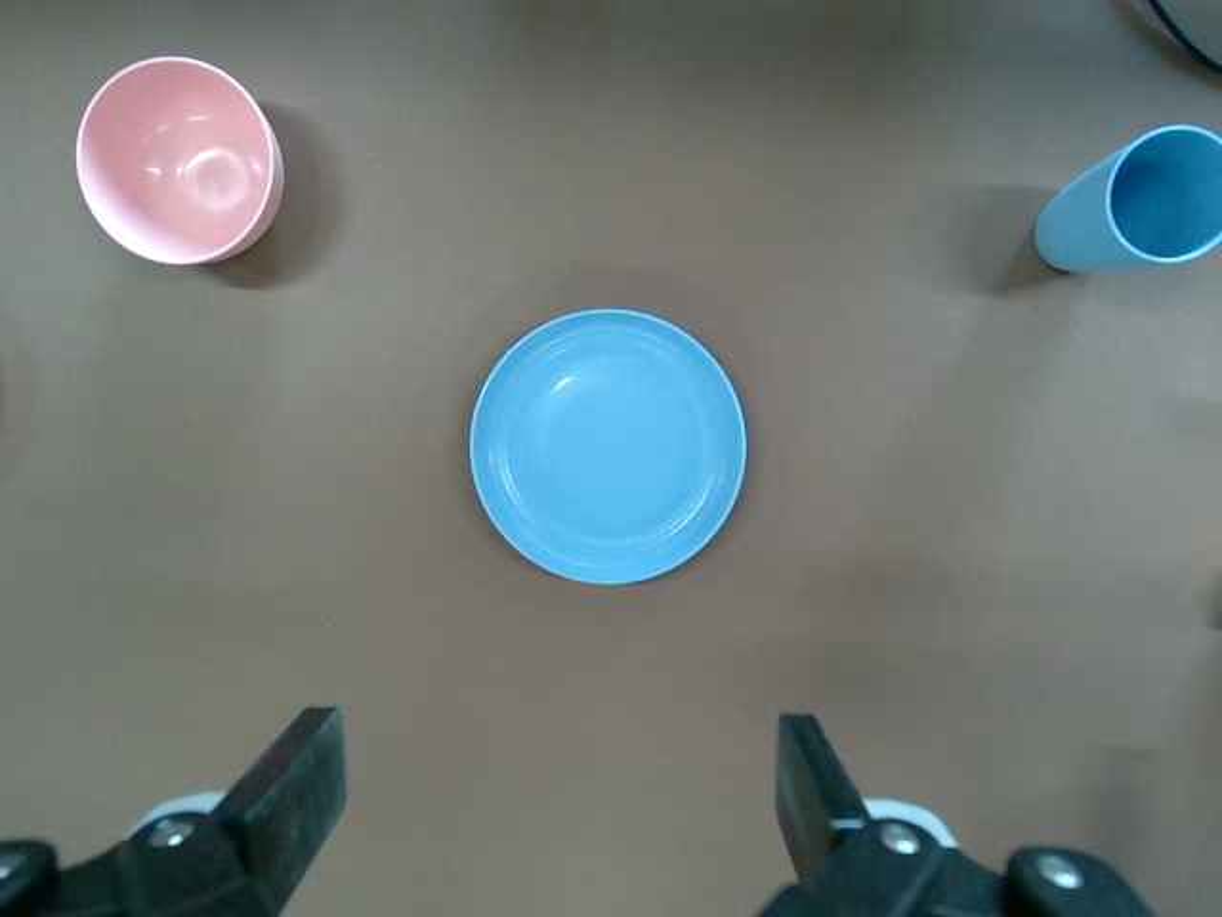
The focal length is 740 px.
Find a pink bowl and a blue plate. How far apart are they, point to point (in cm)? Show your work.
Pink bowl: pixel (180, 167), depth ~ 54.0 cm
Blue plate: pixel (608, 430), depth ~ 55.4 cm
Gap in the image plane ~ 37.1 cm
Depth gap = 55.4 - 54.0 = 1.4 cm
Total distance = sqrt(gap in the image plane**2 + depth gap**2) = sqrt(37.1**2 + 1.4**2) = 37.1 cm
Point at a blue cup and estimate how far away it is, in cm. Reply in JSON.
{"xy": [1142, 209], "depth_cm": 50.4}
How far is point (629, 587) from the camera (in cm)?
56.9
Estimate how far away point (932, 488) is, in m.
0.56
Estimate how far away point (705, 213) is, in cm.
54.2
